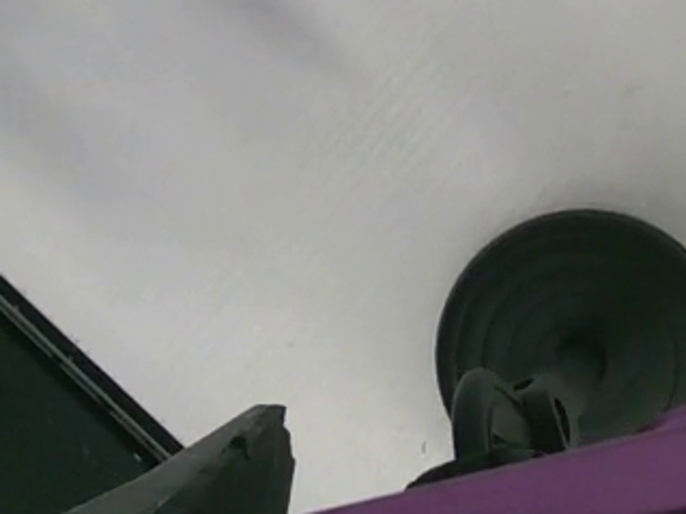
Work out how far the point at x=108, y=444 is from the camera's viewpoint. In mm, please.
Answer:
It's about 407 mm away.
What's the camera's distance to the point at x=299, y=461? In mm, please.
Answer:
It's 379 mm away.
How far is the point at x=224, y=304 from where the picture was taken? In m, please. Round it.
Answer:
About 0.39 m from the camera.
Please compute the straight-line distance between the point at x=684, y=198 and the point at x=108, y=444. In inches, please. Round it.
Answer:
About 10 in apart.
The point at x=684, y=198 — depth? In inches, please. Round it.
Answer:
That's 13 in.
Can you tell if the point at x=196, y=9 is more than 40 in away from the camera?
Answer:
No
